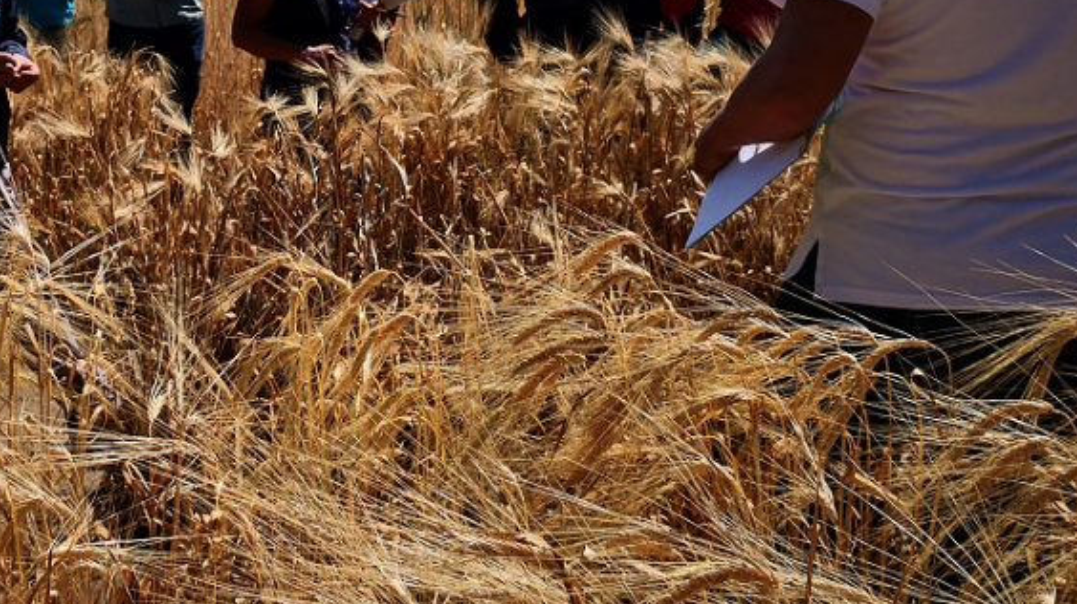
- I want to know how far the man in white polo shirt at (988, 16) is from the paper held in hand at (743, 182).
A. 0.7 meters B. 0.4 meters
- B
